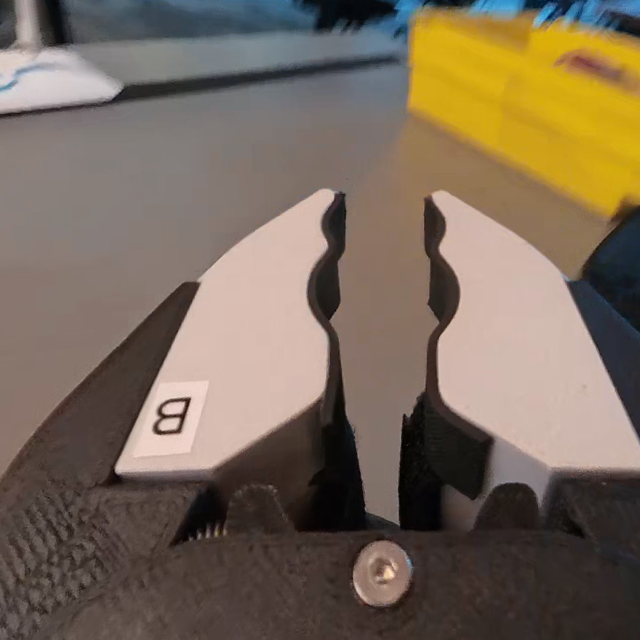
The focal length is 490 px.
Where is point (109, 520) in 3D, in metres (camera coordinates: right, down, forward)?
(-0.023, 0.022, 0.067)

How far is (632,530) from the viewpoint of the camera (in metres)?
0.06

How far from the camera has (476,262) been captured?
0.310 feet

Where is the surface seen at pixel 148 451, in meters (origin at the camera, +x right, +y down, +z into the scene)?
(-0.021, 0.016, 0.073)

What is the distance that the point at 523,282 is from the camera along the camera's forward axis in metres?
0.09

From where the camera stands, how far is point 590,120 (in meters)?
0.34

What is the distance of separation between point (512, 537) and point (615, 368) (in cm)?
3.4

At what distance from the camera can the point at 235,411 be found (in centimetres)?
7.6

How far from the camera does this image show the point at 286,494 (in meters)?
0.08

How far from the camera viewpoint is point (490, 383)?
0.07m

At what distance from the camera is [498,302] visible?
0.282 ft

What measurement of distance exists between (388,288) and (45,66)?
1.470ft

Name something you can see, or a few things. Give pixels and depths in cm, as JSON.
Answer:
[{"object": "grey desk", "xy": [53, 218], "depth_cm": 31.6}]
